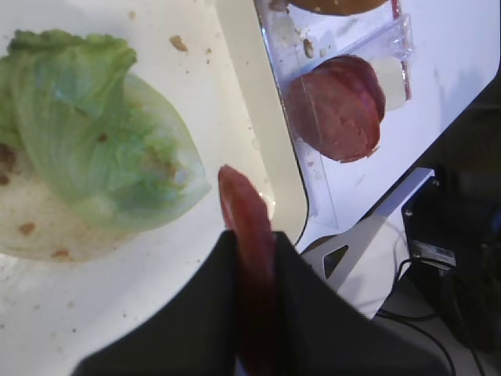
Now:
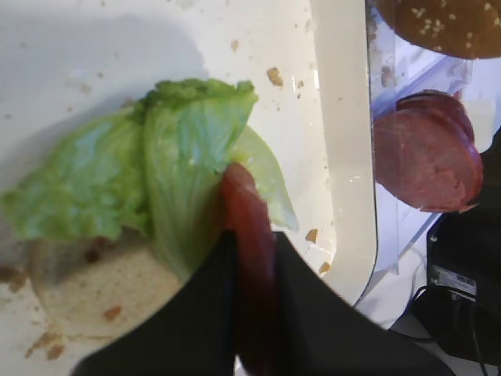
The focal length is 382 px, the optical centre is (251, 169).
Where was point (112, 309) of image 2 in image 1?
[26, 225]
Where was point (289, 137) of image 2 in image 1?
[203, 98]
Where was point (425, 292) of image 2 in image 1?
[411, 267]
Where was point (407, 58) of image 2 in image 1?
[333, 32]
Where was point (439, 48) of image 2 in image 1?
[318, 8]
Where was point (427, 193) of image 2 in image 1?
[340, 145]
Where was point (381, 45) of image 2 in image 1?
[297, 19]
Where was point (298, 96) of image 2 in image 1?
[207, 61]
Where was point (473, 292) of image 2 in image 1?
[453, 263]
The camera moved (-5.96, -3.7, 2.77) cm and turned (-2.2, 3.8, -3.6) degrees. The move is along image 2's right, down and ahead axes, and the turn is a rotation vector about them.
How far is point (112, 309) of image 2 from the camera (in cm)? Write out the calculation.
Same point in image 1: (26, 225)
Lens distortion: small
With the camera's turn undone = (26, 225) rotated by (2.2, -3.8, 3.6) degrees = (-11, 197)
Shift in x = -11 - 112 = -123 px
Pixels from centre = -11 - 251 = -262 px
Depth = (focal length * move right - pixels from centre * move ahead) / shift = (382 * (-5.96) - (-262) * 2.77) / (-123) = (-2276.72 - (-725.74)) / (-123) = -1550.98 / (-123) = 12.6 cm
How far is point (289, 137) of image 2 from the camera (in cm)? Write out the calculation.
Same point in image 1: (203, 98)
Lens distortion: small
With the camera's turn undone = (203, 98) rotated by (2.2, -3.8, 3.6) degrees = (182, 78)
Shift in x = 182 - 289 = -107 px
Pixels from centre = 182 - 251 = -69 px
Depth = (focal length * move right - pixels from centre * move ahead) / shift = (382 * (-5.96) - (-69) * 2.77) / (-107) = (-2276.72 - (-191.13)) / (-107) = -2085.59 / (-107) = 19.5 cm
